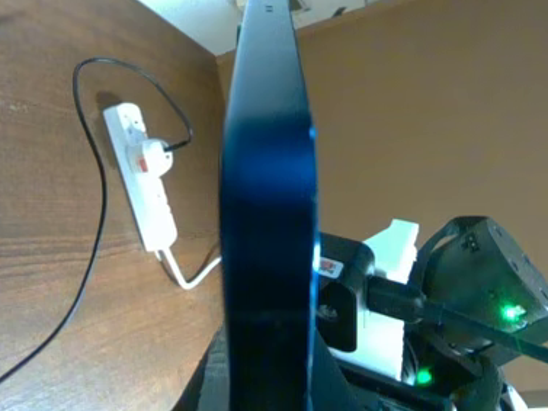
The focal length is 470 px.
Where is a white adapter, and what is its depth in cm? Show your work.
Location: (144, 159)
Edges: (128, 103), (171, 246)
Span in the image = √((171 - 128)² + (246 - 103)²) = 149 px
True span ≈ 20.8 cm
Distance from the camera = focal length · true span / span in the image = 470 · 20.8 / 149 = 65.6 cm
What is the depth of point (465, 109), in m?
0.915
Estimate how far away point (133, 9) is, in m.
0.772
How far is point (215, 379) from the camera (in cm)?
6.8
